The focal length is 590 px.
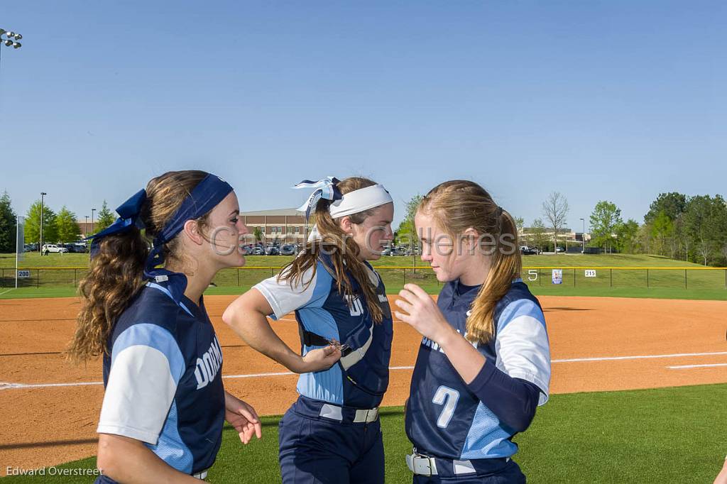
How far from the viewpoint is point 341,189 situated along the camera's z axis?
138 inches

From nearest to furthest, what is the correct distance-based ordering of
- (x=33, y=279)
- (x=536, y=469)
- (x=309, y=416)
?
(x=309, y=416) → (x=536, y=469) → (x=33, y=279)

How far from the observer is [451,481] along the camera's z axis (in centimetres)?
235

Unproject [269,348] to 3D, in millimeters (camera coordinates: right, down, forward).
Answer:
(-479, 540, 2982)

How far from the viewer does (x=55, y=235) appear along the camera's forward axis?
262 feet

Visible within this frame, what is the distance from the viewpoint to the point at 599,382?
9.57 m

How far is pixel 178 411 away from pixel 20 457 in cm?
522

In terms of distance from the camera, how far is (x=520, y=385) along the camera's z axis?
200cm

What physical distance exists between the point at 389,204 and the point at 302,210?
21.5 inches

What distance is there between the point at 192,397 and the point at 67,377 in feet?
30.2

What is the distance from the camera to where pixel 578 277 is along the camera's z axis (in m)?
45.7

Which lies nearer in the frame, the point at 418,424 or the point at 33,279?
the point at 418,424

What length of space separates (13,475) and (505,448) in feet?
16.7

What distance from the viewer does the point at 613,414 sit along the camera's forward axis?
7422 millimetres

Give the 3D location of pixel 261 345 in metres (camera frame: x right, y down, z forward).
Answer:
(-0.52, 0.53, 3.00)

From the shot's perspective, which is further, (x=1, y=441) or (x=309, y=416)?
(x=1, y=441)

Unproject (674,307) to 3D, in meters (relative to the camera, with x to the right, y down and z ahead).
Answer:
(11.72, 2.47, 22.05)

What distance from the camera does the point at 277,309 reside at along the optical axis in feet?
9.91

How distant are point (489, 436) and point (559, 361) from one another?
9.89 metres

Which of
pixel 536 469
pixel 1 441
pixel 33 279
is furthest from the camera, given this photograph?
pixel 33 279

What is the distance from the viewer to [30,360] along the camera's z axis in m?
11.3

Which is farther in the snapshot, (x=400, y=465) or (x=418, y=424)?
(x=400, y=465)

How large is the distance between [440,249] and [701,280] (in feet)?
167
